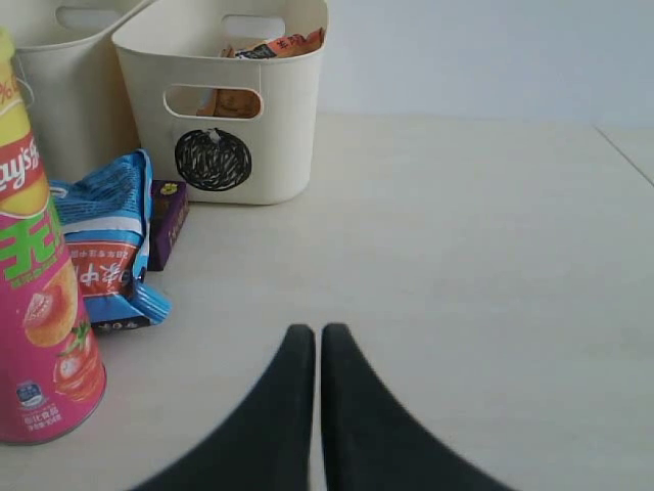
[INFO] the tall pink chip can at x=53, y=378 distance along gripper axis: 4.3 in
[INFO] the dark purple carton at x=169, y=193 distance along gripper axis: 12.3 in
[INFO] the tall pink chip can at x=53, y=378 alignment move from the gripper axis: left: 5.2 in / down: 3.5 in
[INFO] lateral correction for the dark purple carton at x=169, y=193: left
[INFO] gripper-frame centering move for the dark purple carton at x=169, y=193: left: 5.1 in / down: 2.1 in
